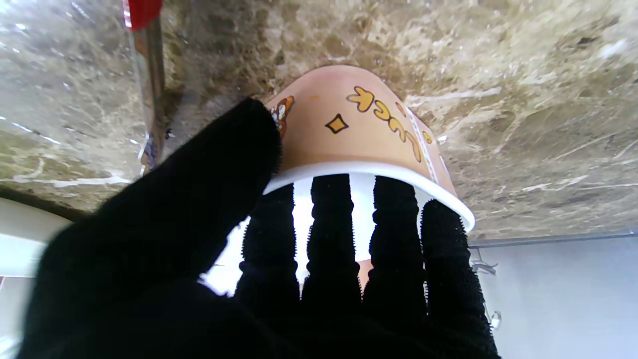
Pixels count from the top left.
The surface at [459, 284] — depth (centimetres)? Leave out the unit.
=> 11.3
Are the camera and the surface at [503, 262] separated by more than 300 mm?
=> yes
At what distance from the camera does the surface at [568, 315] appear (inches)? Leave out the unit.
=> 15.8
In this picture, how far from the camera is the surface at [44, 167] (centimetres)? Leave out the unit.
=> 18.1
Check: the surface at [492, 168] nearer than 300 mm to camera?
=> yes
